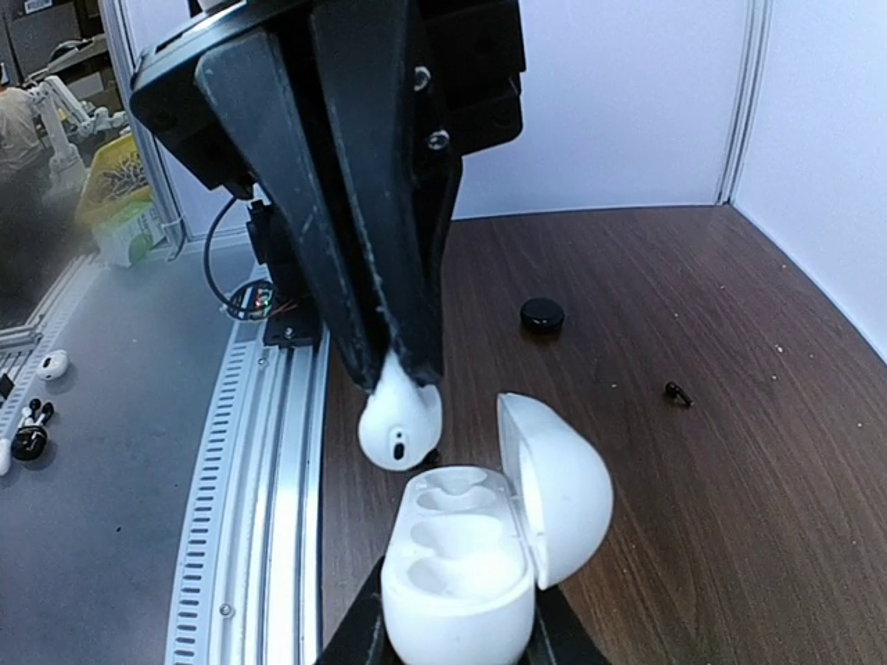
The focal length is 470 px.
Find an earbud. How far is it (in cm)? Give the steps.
Pixel: (402, 421)
Edge pixels: (382, 468), (418, 386)
Size in pixels = √((418 − 382)² + (468 − 386)²) = 90 px
Physical size ≈ 1.5 cm
Depth = focal length × physical size ÷ size in pixels = 470 × 1.5 ÷ 90 = 7.8 cm
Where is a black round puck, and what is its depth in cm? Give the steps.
Pixel: (541, 312)
Edge pixels: (521, 316), (564, 316)
Size in pixels = 564 − 521 = 43 px
Physical size ≈ 4.8 cm
Depth = focal length × physical size ÷ size in pixels = 470 × 4.8 ÷ 43 = 52.5 cm
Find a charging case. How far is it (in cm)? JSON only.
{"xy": [481, 536], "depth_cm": 7.1}
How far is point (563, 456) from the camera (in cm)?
7.7
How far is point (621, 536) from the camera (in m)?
0.333
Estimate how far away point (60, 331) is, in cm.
55.8
